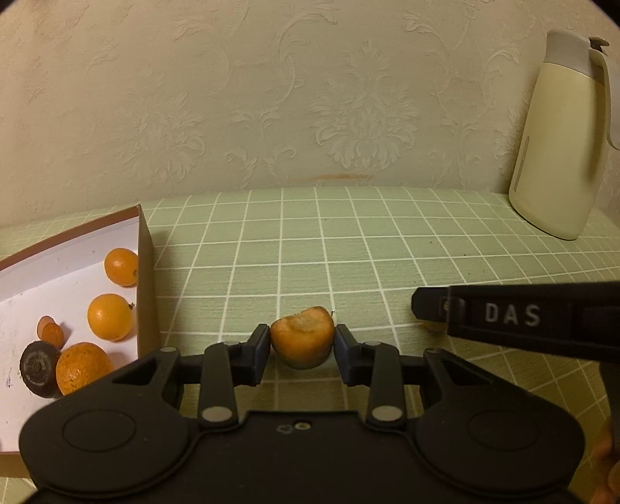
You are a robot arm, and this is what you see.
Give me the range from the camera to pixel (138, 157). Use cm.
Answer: 32.1 centimetres.
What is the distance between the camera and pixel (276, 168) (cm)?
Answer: 35.3 centimetres.
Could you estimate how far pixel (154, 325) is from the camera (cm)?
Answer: 16.6 centimetres.
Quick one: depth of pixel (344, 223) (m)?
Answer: 0.280 metres.
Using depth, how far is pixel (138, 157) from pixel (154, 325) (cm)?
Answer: 26.9 centimetres.
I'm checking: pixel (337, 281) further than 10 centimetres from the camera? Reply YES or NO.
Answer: YES.
